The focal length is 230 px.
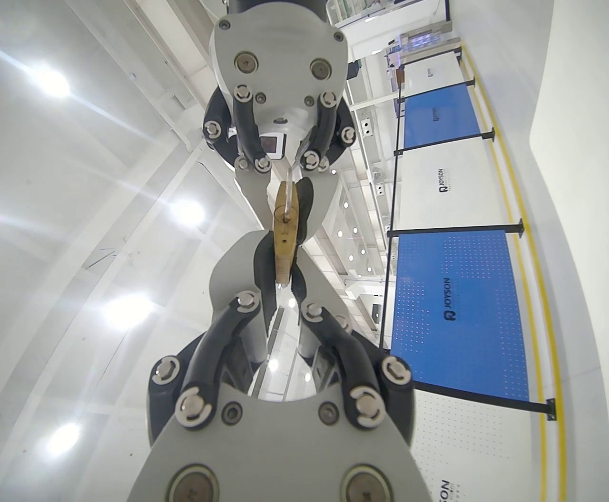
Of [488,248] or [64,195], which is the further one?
[64,195]

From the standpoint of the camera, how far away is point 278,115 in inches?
5.08

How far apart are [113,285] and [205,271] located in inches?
113.96

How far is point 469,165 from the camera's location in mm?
2537

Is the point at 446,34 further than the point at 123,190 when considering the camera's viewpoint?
No

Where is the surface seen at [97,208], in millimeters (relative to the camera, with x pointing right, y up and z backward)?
(-5357, 1266, -6186)

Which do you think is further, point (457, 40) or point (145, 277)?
point (145, 277)

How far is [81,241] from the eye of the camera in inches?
233.95

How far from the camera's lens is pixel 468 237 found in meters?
2.103

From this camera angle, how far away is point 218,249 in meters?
8.908

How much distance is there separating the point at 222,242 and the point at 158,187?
2921mm

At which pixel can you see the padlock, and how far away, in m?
[285,252], 0.119 m

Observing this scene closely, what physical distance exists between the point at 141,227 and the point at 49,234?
221.0cm

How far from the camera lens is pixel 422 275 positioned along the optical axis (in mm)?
2124

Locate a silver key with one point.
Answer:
[288, 194]

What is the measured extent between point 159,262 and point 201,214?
2.255m

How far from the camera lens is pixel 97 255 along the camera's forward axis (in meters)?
6.323

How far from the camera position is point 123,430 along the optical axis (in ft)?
21.010

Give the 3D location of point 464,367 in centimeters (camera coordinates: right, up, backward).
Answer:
(131.1, -84.3, -161.2)
